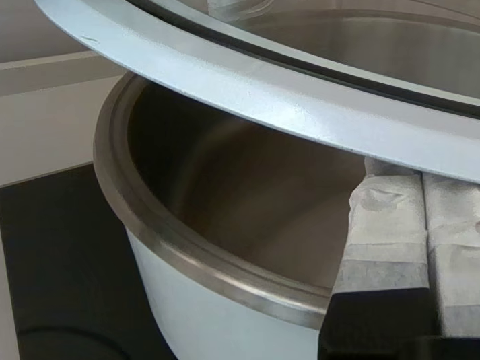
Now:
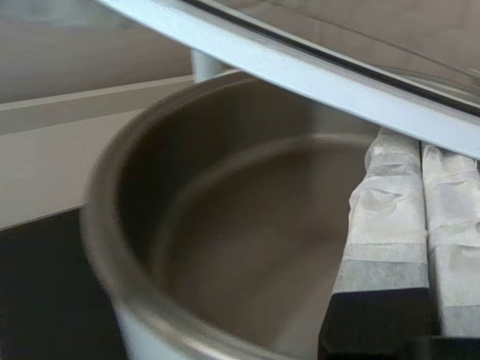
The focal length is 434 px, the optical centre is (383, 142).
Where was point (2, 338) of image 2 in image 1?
[15, 291]
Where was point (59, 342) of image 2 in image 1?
[75, 295]
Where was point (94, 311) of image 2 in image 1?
[111, 265]
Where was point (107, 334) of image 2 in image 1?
[125, 288]
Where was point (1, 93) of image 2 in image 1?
[8, 52]
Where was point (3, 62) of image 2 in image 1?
[8, 19]
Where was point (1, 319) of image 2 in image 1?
[13, 272]
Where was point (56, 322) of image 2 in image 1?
[71, 276]
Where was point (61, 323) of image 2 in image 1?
[76, 276]
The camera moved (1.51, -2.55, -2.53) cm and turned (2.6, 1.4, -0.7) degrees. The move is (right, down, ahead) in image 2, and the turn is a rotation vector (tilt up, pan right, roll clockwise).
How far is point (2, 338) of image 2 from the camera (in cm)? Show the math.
In image 1: (15, 291)
Lens distortion: too large to triangulate
Depth by eye ≈ 25.5 cm
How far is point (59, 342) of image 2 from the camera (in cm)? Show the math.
In image 1: (75, 295)
Lens distortion: small
With the camera's turn undone = (75, 295) rotated by (-2.6, -1.4, 0.7) degrees = (51, 317)
Disparity in y = 317 − 342 = -25 px
Pixels from centre = 317 − 142 = 175 px
Depth = (focal length × move down − pixels from centre × move ahead) / disparity = (434 × (-2.55) − 175 × (-2.53)) / (-25) = (-1106.7 − (-442.75)) / (-25) = -663.95 / (-25) = 26.6 cm
